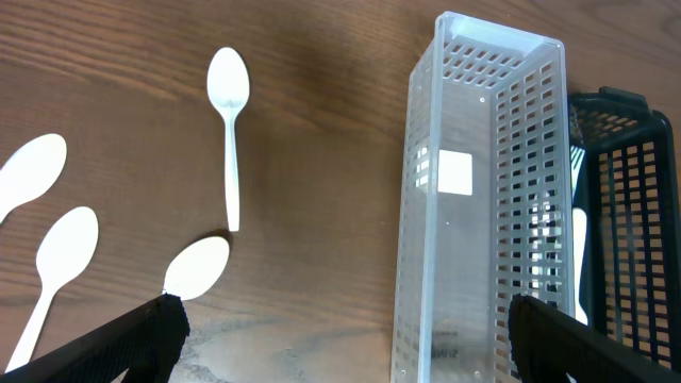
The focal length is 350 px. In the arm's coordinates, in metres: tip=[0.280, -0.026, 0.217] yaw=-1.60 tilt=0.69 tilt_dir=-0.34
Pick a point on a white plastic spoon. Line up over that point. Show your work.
White plastic spoon: at (32, 169)
Going straight down, the gripper lands at: (279, 275)
Gap right in the picture ~ -0.205 m
Gap up in the picture ~ 0.085 m
Picture right, in the arm's axes = (cos(yaw), sin(yaw)) = (cos(-1.60), sin(-1.60)) = (-0.029, -1.000)
Picture up, in the arm's axes = (-sin(yaw), cos(yaw)) = (1.000, -0.029)
Move = gap right * picture right + gap up * picture up = -0.205 * (-0.029, -1.000) + 0.085 * (1.000, -0.029) = (0.091, 0.203) m
Goal = tip + move = (0.280, -0.026) + (0.091, 0.203) = (0.371, 0.177) m
Length of the move = sqrt(0.091**2 + 0.203**2) = 0.222 m
Lined up before the move (within 0.02 m)? 0.222 >= 0.02, so no
